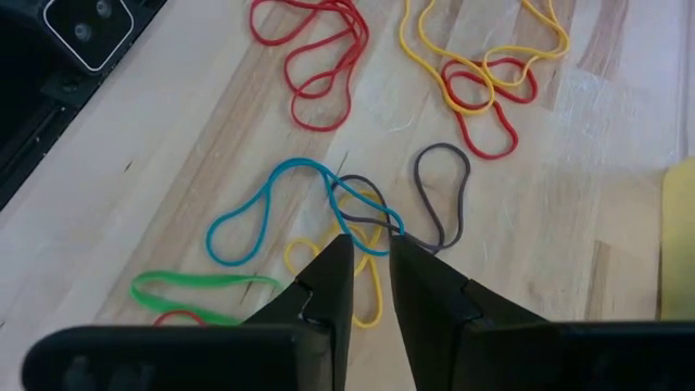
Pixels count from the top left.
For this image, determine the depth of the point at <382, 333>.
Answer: 18.8 centimeters.
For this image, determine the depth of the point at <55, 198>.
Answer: 18.7 centimeters.
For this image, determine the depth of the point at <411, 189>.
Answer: 21.6 centimeters.
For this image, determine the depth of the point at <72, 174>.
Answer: 19.3 centimeters.
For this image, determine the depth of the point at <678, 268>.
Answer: 21.1 centimeters.
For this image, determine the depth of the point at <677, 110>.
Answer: 26.4 centimeters.
